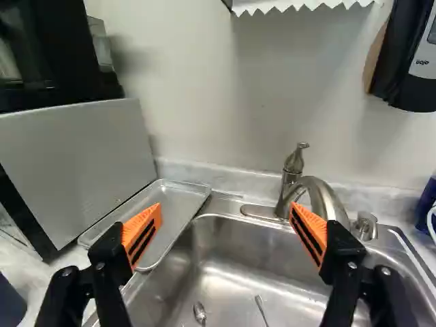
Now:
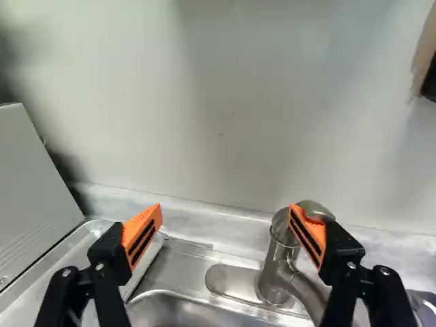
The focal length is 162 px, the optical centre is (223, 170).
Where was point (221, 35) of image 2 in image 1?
[259, 63]
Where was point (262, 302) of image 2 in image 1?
[278, 219]
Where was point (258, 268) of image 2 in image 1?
[274, 206]
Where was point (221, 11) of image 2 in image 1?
[260, 51]
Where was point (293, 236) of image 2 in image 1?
[296, 167]
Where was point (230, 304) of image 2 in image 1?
[258, 221]
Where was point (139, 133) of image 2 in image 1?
[202, 118]
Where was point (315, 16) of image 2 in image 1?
[309, 54]
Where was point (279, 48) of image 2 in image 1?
[290, 70]
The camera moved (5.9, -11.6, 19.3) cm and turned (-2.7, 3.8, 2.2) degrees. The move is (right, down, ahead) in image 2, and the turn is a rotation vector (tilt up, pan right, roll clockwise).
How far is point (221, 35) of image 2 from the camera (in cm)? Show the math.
Same point in image 1: (259, 63)
Lens distortion: small
With the camera's turn undone = (259, 63) rotated by (2.7, -3.8, -2.2) degrees = (245, 52)
Shift in x = 245 - 221 = 24 px
Pixels from centre = 245 - 223 = 22 px
Depth = (focal length × move right - pixels from centre × move ahead) / shift = (162 × 5.9 - 22 × 19.3) / 24 = (955.8 - 424.6) / 24 = 531.2 / 24 = 22.1 cm
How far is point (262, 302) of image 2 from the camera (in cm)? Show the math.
Same point in image 1: (278, 219)
Lens distortion: small
With the camera's turn undone = (278, 219) rotated by (2.7, -3.8, -2.2) degrees = (267, 208)
Shift in y = 208 - 302 = -94 px
Pixels from centre = 208 - 170 = 38 px
Depth = (focal length × move down - pixels from centre × move ahead) / shift = (162 × (-11.6) - 38 × 19.3) / (-94) = (-1879.2 - 733.4) / (-94) = -2612.6 / (-94) = 27.8 cm
